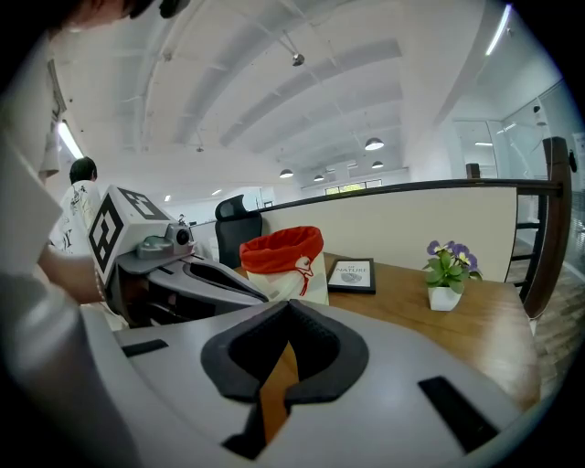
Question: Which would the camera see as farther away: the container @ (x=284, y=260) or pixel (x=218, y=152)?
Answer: pixel (x=218, y=152)

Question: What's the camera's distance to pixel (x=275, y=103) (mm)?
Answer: 2783 millimetres

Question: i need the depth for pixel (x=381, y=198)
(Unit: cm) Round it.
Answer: 55 centimetres

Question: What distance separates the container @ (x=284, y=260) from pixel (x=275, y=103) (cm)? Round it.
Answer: 419 centimetres

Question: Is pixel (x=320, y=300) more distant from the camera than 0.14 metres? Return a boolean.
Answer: true

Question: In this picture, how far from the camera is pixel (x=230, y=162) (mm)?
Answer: 4701 millimetres

